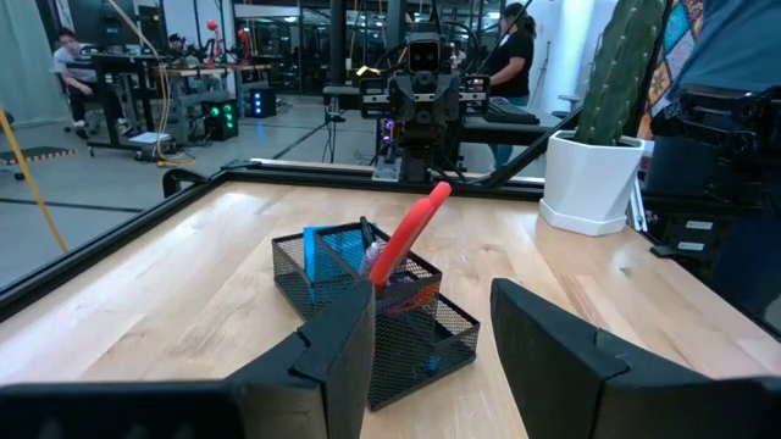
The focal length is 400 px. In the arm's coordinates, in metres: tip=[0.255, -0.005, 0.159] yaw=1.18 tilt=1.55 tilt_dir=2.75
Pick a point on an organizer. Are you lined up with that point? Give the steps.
Organizer: at (306, 274)
Spot straight below the gripper: below the image
Offset right in the image ≈ -0.085 m
Offset up in the image ≈ 0.228 m
Image right, in the arm's axes = (cos(yaw), sin(yaw)) = (cos(1.18), sin(1.18)) = (0.381, 0.925)
Image up, in the arm's axes = (-sin(yaw), cos(yaw)) = (-0.925, 0.381)
Move = offset right × image right + offset up × image up = -0.085 × (0.381, 0.925) + 0.228 × (-0.925, 0.381) = (-0.243, 0.008) m
Goal = tip + move = (0.255, -0.005) + (-0.243, 0.008) = (0.012, 0.003) m
Distance to move = √((-0.243)² + 0.008²) = 0.243 m
Lined up (within 0.02 m)? 0.243 ≥ 0.02, so no
